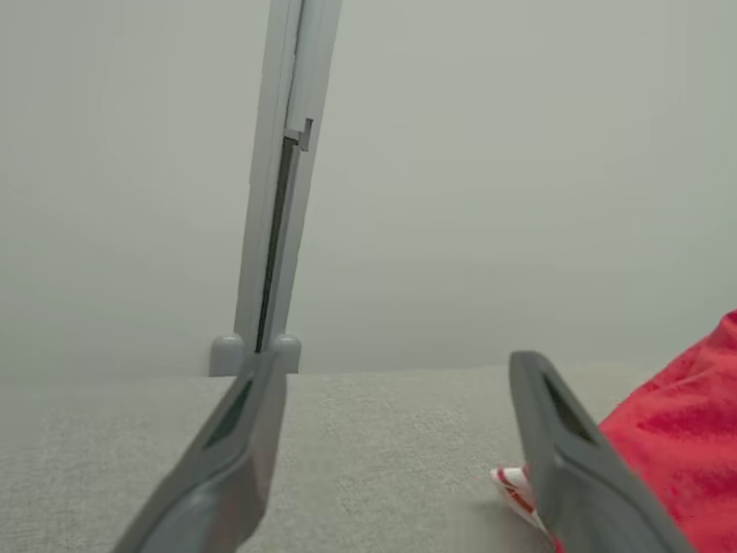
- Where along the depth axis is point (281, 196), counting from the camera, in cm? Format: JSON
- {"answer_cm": 66.4}
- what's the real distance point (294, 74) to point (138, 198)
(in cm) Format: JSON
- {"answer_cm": 20.7}
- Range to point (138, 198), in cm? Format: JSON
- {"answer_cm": 60.7}
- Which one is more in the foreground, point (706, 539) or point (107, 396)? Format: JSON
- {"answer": "point (706, 539)"}
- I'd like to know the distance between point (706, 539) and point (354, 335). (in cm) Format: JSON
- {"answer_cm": 56.5}
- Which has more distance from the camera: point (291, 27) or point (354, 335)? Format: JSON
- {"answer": "point (354, 335)"}
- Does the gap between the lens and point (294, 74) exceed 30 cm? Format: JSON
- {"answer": true}
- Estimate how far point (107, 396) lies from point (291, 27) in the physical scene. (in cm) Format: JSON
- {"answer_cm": 42.9}
